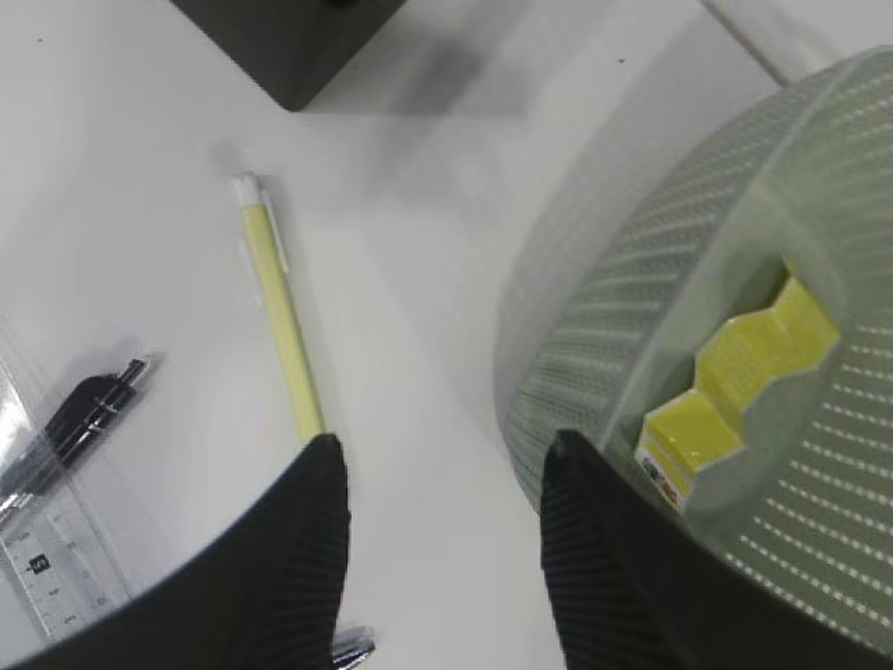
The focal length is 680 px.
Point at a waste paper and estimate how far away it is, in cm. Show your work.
Position in the image: (733, 384)
Edge pixels: (660, 490), (814, 297)
Apparent size = √((814 − 660)² + (490 − 297)²) = 247 px
True size ≈ 11.0 cm
Distance = focal length × true size / apparent size = 680 × 11.0 / 247 = 30.3 cm
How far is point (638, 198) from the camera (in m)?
0.30
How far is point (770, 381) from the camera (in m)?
0.32
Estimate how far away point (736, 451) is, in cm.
30.0
